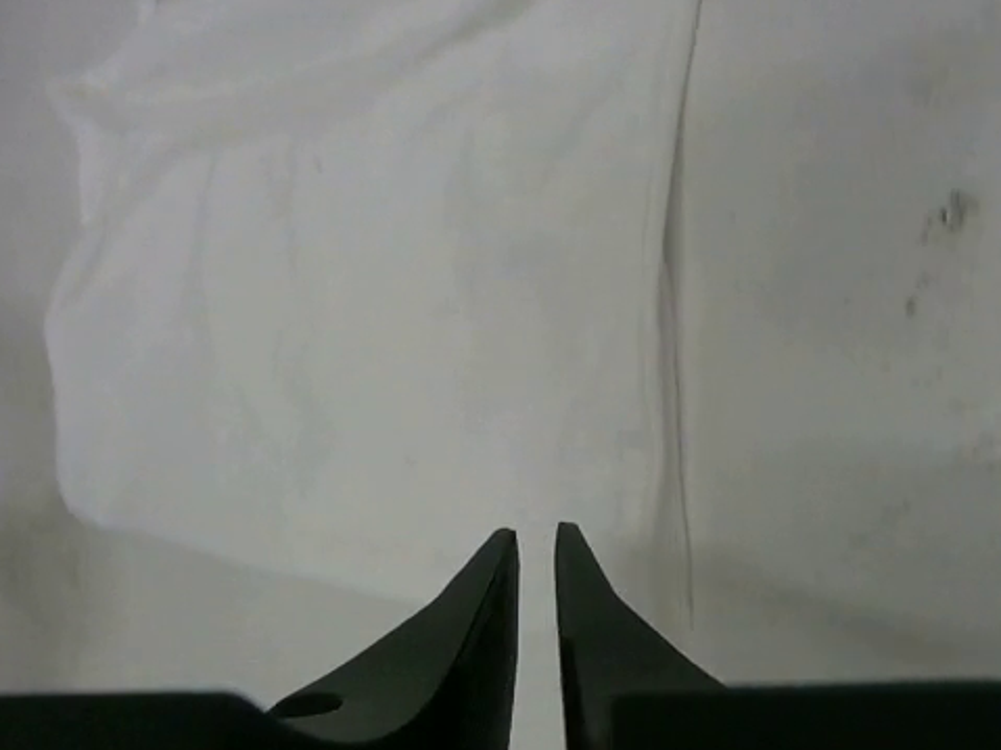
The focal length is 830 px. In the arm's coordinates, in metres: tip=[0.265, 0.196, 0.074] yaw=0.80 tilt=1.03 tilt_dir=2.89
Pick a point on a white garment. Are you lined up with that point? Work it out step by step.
White garment: at (354, 326)
Spot straight below the gripper: (703, 510)
Gap right in the picture ≈ -0.128 m
Gap up in the picture ≈ 0.053 m
Picture right, in the arm's axes = (cos(yaw), sin(yaw)) = (cos(0.80), sin(0.80)) = (0.697, 0.717)
Picture up, in the arm's axes = (-sin(yaw), cos(yaw)) = (-0.717, 0.697)
Move = gap right × picture right + gap up × picture up = -0.128 × (0.697, 0.717) + 0.053 × (-0.717, 0.697) = (-0.127, -0.055) m
Goal = tip + move = (0.265, 0.196) + (-0.127, -0.055) = (0.138, 0.141) m
Distance to move = √((-0.127)² + (-0.055)²) = 0.138 m
Lined up (within 0.02 m)? 0.138 ≥ 0.02, so no
